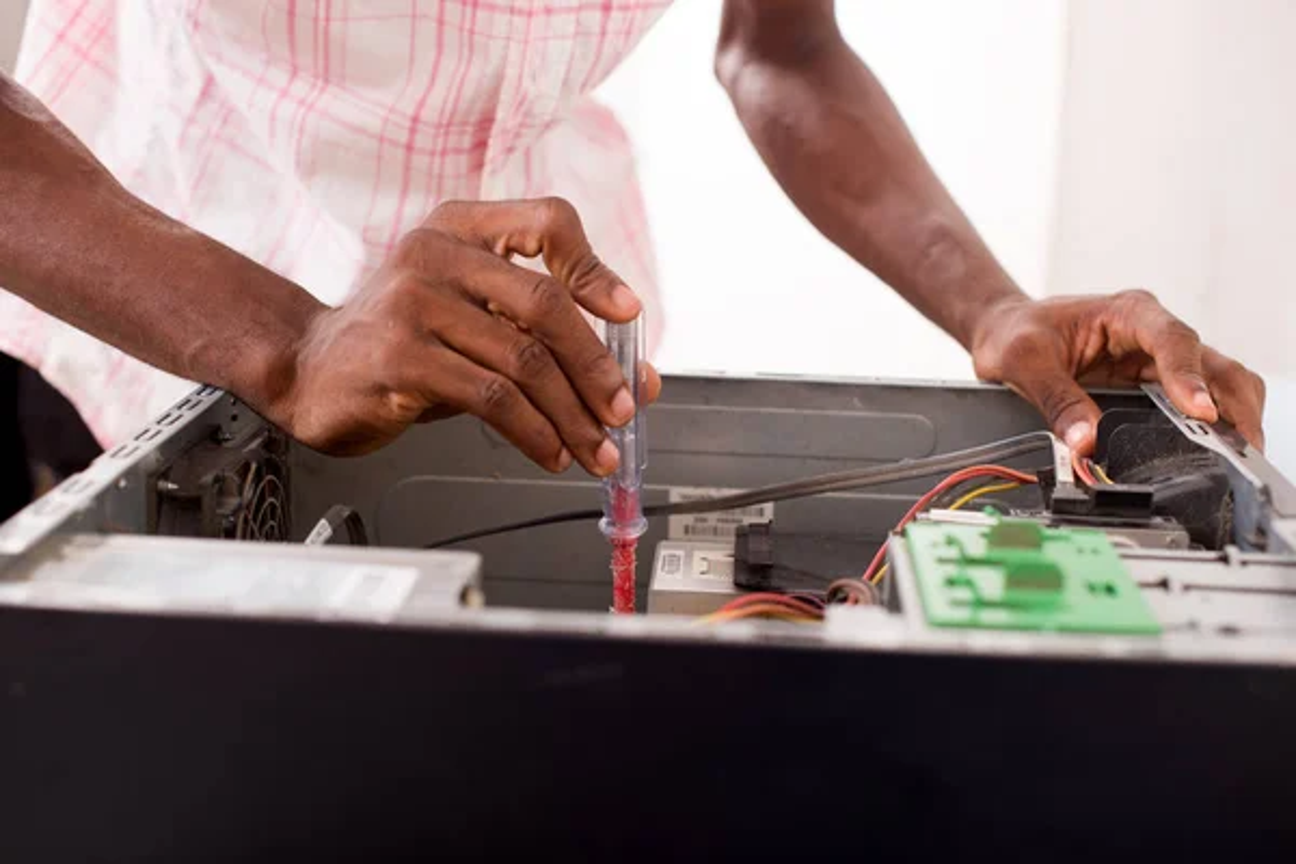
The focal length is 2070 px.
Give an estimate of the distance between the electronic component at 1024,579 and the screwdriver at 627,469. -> Straight line: 22.8 centimeters.
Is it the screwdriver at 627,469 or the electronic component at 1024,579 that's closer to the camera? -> The electronic component is closest.
